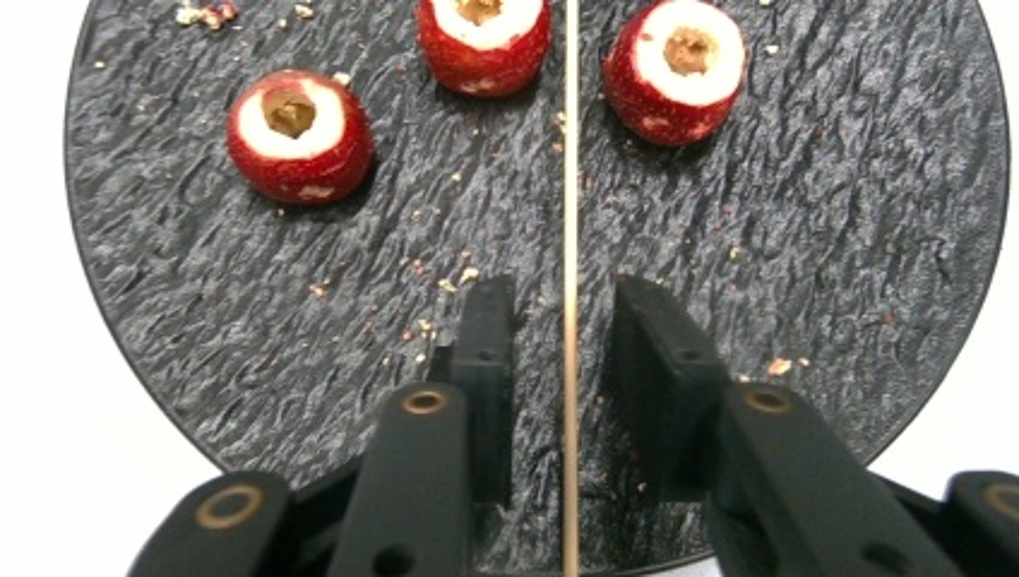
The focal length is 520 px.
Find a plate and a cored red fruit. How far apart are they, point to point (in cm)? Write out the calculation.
Plate: pixel (815, 224), depth: about 12.0 cm
Cored red fruit: pixel (299, 133), depth: about 11.1 cm
Offset in the image plane: about 11.8 cm
Depth offset = 12.0 - 11.1 = 0.9 cm
Total distance = sqrt(offset in the image plane^2 + depth offset^2) = sqrt(11.8^2 + 0.9^2) = 11.8 cm
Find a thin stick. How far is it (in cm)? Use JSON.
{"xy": [570, 462], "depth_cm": 10.6}
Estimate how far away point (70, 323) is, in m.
0.127
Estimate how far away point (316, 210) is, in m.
0.121
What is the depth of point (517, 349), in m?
0.116
